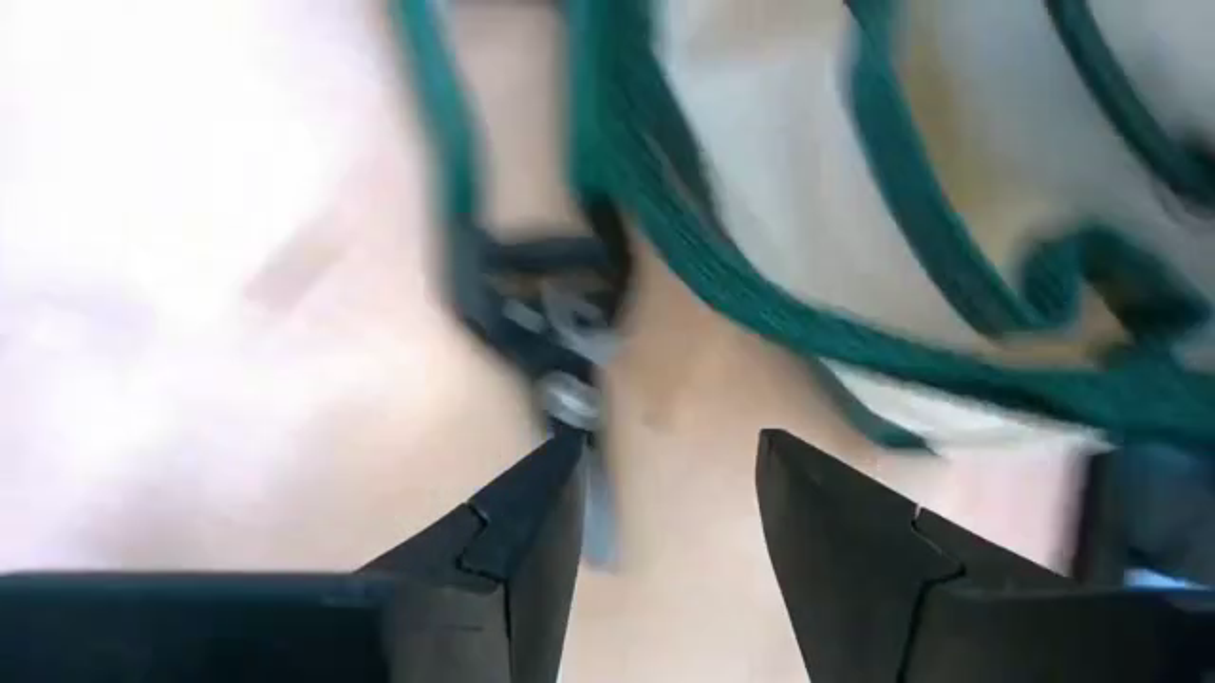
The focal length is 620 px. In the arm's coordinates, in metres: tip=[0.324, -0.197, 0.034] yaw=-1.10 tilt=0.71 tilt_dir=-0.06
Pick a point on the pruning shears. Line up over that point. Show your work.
Pruning shears: at (551, 351)
Spot straight below the gripper: (589, 466)
Gap right in the image: about -0.011 m
Gap up in the image: about 0.026 m
Image right, in the arm's axes = (cos(yaw), sin(yaw)) = (cos(-1.10), sin(-1.10)) = (0.454, -0.891)
Image up, in the arm's axes = (-sin(yaw), cos(yaw)) = (0.891, 0.454)
Move = gap right * image right + gap up * image up = -0.011 * (0.454, -0.891) + 0.026 * (0.891, 0.454) = (0.018, 0.022) m
Goal = tip + move = (0.324, -0.197) + (0.018, 0.022) = (0.342, -0.175) m
Distance to move = sqrt(0.018^2 + 0.022^2) = 0.028 m
Already lined up (within 0.02 m)? 0.028 >= 0.02, so no
